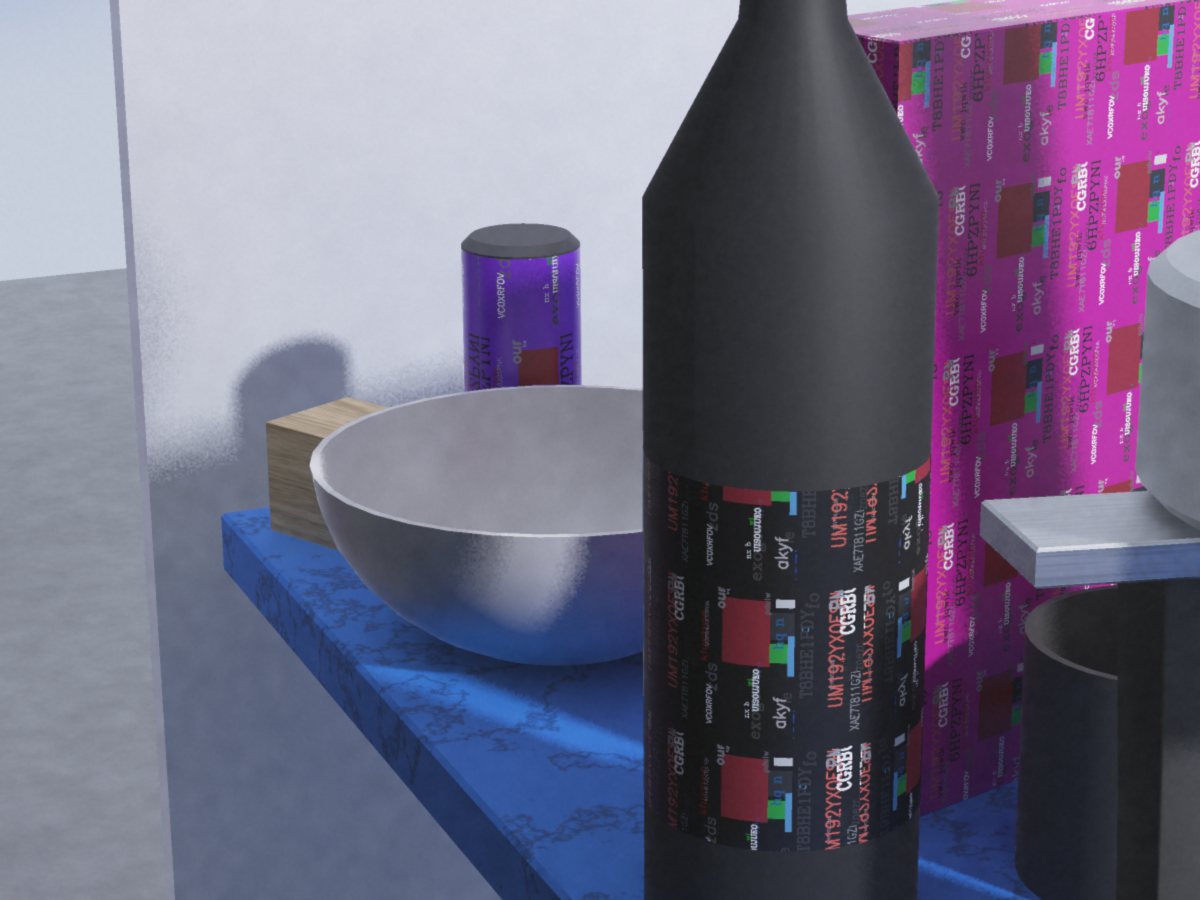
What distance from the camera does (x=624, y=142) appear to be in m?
1.375

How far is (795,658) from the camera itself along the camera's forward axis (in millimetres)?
788

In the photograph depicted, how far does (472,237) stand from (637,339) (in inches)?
9.79

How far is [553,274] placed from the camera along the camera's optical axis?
116.4 centimetres

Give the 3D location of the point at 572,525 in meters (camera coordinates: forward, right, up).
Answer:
(1.156, -0.012, -0.033)

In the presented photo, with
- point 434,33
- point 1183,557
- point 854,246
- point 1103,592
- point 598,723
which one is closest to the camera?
point 1183,557

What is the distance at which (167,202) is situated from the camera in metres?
1.289

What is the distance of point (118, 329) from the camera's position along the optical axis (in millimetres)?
4960

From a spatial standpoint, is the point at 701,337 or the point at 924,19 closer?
the point at 701,337

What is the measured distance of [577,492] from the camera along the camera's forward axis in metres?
1.162

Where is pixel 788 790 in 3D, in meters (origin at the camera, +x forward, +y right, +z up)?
(0.801, 0.057, -0.102)

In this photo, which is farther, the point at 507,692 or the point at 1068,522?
the point at 507,692

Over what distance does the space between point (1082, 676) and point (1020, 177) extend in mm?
167

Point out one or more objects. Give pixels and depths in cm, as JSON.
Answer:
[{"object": "bowl", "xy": [498, 487], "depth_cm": 115.9}]

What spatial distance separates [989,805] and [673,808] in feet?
0.514

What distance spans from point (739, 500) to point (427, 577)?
0.828 feet

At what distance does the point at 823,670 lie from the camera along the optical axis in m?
0.790

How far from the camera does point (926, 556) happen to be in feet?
2.663
